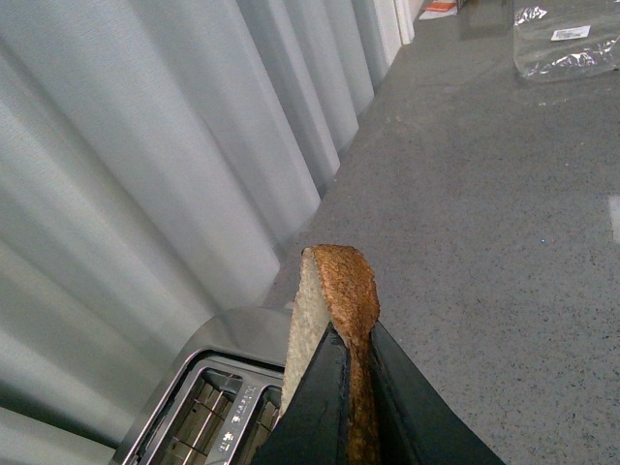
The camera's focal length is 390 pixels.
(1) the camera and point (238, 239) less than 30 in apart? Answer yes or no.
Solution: Yes.
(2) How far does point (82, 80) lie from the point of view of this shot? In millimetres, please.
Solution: 340 mm.
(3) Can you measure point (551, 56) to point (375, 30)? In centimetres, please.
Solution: 35.5 cm.
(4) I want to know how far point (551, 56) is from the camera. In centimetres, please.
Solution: 68.8 cm.
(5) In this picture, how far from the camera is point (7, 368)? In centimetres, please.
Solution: 28.4 cm.
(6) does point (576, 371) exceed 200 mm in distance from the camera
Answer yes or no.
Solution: Yes.
